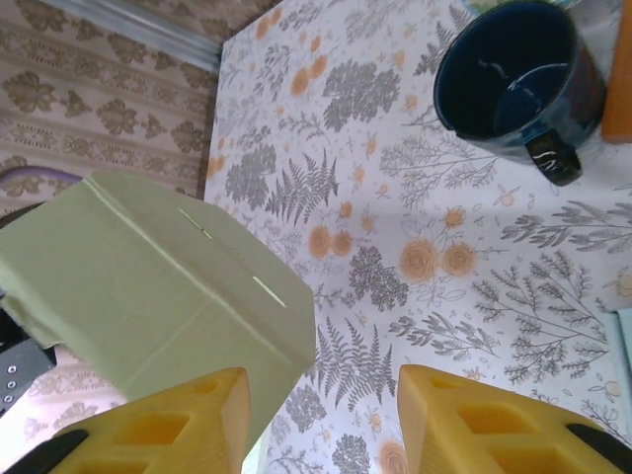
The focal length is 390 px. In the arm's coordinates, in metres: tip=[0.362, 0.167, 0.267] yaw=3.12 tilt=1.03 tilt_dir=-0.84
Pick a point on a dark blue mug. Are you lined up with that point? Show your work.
Dark blue mug: at (513, 80)
Where the gripper would land if it went straight down: (604, 346)
Error right in the image ≈ -0.020 m
Error up in the image ≈ 0.204 m
Image right, in the arm's axes = (cos(yaw), sin(yaw)) = (cos(3.12), sin(3.12)) = (-1.000, 0.022)
Image up, in the arm's axes = (-sin(yaw), cos(yaw)) = (-0.022, -1.000)
Move = error right × image right + error up × image up = -0.020 × (-1.000, 0.022) + 0.204 × (-0.022, -1.000) = (0.016, -0.204) m
Target = tip + move = (0.362, 0.167) + (0.016, -0.204) = (0.378, -0.037) m
Distance to move = √(0.016² + (-0.204)²) = 0.205 m
Lined up (within 0.02 m)? 0.205 ≥ 0.02, so no
